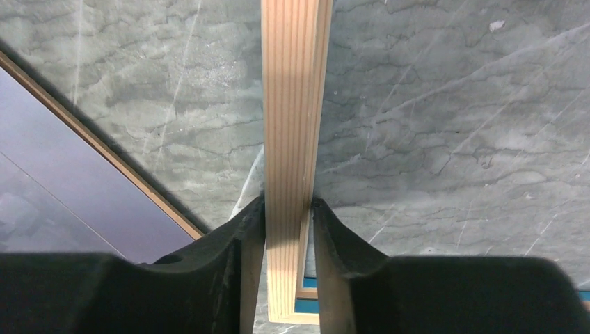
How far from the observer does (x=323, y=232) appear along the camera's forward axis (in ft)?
0.320

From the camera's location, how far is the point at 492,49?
0.337 feet

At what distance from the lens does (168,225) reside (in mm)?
161

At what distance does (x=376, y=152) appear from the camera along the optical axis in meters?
0.131

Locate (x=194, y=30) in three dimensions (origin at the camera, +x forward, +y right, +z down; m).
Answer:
(0.102, -0.036, -0.046)

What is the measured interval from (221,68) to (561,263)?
0.216 metres

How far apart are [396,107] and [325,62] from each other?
3.4cm

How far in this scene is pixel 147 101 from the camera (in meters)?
0.119

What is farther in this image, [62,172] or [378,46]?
[62,172]

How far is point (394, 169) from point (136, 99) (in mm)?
112

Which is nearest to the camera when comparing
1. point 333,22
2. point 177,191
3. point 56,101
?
point 333,22

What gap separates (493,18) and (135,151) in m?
0.147

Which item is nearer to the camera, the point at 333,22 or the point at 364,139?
the point at 333,22

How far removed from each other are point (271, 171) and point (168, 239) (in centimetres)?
9.1

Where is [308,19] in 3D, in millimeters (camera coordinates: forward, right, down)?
(84, 2, -41)

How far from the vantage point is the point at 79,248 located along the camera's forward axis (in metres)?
0.176

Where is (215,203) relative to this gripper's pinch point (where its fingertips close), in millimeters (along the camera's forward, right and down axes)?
(4, -37, 1)

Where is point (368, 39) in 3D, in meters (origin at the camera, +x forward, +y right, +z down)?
(0.102, 0.023, -0.043)

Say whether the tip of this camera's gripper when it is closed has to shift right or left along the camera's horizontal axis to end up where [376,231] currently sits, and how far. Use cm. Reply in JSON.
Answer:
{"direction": "right", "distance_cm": 4.7}

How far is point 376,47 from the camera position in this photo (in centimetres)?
10.4

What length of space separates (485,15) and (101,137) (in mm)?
155

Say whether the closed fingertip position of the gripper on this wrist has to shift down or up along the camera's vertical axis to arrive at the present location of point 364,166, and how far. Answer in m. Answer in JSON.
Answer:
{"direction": "up", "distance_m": 0.018}

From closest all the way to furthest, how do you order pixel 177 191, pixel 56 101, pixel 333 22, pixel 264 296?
pixel 333 22, pixel 56 101, pixel 177 191, pixel 264 296

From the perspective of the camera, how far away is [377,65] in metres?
0.107

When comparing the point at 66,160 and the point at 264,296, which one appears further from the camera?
the point at 264,296

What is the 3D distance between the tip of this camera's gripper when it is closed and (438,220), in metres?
0.079

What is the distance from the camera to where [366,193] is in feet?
0.478
